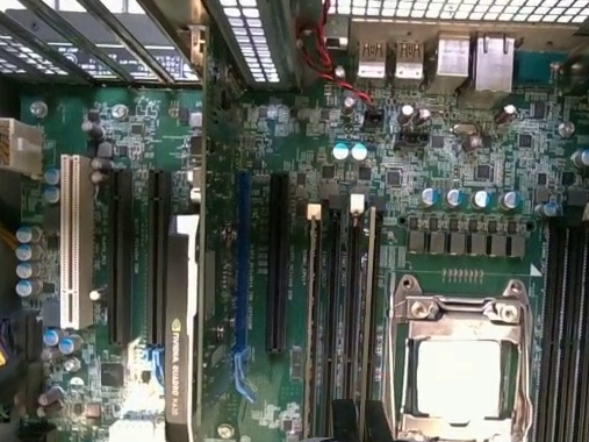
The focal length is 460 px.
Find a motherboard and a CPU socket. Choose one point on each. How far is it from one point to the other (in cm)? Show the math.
Motherboard: at (366, 268), depth ≈ 23.2 cm
CPU socket: at (467, 368), depth ≈ 23.4 cm
Offset in the image plane ≈ 7.3 cm
Depth offset = 23.4 − 23.2 = 0.2 cm
Straight-line distance = √(offset in the image plane² + depth offset²) = √(7.3² + 0.2²) = 7.3 cm
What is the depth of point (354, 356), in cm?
23.8
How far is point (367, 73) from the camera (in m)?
0.216
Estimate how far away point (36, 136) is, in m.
0.229
